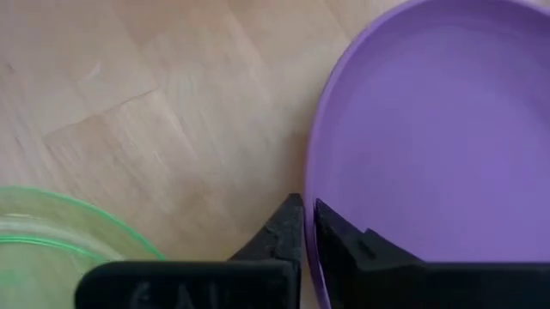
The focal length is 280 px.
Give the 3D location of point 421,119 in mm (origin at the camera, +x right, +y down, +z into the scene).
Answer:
(70, -18, 134)

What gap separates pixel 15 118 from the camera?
0.103m

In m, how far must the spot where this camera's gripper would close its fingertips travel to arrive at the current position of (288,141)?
0.029

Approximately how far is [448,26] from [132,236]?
17.3cm

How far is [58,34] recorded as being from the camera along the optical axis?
111mm

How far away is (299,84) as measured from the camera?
12.8 cm

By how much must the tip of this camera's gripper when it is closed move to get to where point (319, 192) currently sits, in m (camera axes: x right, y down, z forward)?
(0.007, -0.004, 0.004)

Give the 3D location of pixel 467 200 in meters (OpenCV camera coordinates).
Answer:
(0.091, 0.021, 0.132)

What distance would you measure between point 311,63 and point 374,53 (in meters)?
0.029

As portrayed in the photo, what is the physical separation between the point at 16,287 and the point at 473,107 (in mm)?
206

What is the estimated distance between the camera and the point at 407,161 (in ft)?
0.426

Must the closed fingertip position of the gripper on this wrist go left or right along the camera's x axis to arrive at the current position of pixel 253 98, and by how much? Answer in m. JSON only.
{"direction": "left", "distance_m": 0.020}

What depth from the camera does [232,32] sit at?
126mm

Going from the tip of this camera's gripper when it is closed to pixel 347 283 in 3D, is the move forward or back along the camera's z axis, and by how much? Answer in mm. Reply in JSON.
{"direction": "back", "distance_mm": 45}

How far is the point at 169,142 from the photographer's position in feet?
0.369

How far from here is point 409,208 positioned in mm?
126

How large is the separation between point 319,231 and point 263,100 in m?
0.063

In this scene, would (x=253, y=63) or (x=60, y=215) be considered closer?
(x=60, y=215)

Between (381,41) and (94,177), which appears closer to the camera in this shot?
(94,177)

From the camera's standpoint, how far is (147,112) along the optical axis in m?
0.113

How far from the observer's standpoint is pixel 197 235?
108mm

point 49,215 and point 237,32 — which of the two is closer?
point 49,215

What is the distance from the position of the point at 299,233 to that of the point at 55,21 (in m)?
0.128

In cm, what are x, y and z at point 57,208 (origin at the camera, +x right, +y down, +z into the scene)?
(-7.9, 1.9, 10.0)

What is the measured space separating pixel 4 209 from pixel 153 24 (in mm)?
90
